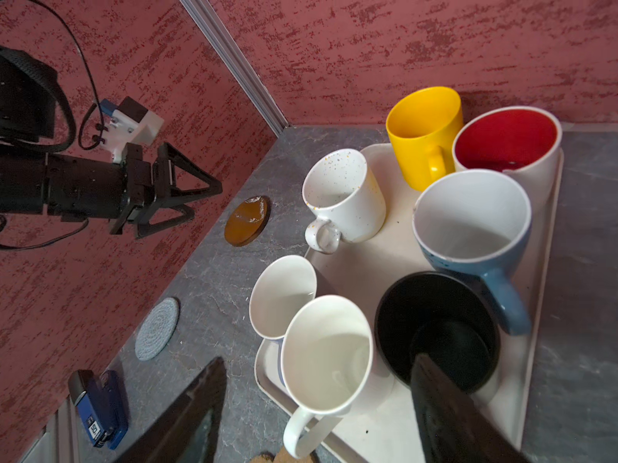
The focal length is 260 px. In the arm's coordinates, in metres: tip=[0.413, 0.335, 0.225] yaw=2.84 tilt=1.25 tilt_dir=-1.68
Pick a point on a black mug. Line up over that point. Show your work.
Black mug: at (437, 320)
Spot straight below the gripper: (429, 430)
Gap right in the picture: about 0.035 m
Gap up in the picture: about 0.081 m
Picture right, in the arm's axes = (cos(yaw), sin(yaw)) = (cos(2.84), sin(2.84)) = (-0.955, 0.297)
Picture up, in the arm's axes = (-sin(yaw), cos(yaw)) = (-0.297, -0.955)
Move = gap right * picture right + gap up * picture up = 0.035 * (-0.955, 0.297) + 0.081 * (-0.297, -0.955) = (-0.057, -0.067) m
Target = tip + move = (0.413, 0.335) + (-0.057, -0.067) = (0.356, 0.268) m
Distance to move = sqrt((-0.057)^2 + (-0.067)^2) = 0.088 m
Already lined up (within 0.02 m)? 0.088 >= 0.02, so no
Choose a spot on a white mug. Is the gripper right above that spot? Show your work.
White mug: at (325, 352)
Spot straight below the gripper: (429, 430)
Gap right in the picture: about -0.073 m
Gap up in the picture: about 0.060 m
Picture right, in the arm's axes = (cos(yaw), sin(yaw)) = (cos(2.84), sin(2.84)) = (-0.955, 0.297)
Picture up, in the arm's axes = (-sin(yaw), cos(yaw)) = (-0.297, -0.955)
Move = gap right * picture right + gap up * picture up = -0.073 * (-0.955, 0.297) + 0.060 * (-0.297, -0.955) = (0.052, -0.079) m
Target = tip + move = (0.413, 0.335) + (0.052, -0.079) = (0.465, 0.256) m
Distance to move = sqrt(0.052^2 + (-0.079)^2) = 0.095 m
Lined up (within 0.02 m)? 0.095 >= 0.02, so no
